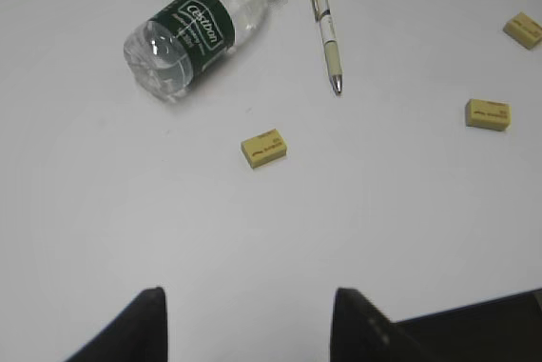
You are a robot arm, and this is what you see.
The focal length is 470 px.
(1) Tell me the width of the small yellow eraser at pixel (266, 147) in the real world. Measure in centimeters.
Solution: The small yellow eraser at pixel (266, 147): about 2.3cm.
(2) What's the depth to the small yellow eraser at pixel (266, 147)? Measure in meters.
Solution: Roughly 0.373m from the viewpoint.
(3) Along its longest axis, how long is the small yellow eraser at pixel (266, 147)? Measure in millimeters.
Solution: I'd say 33mm.
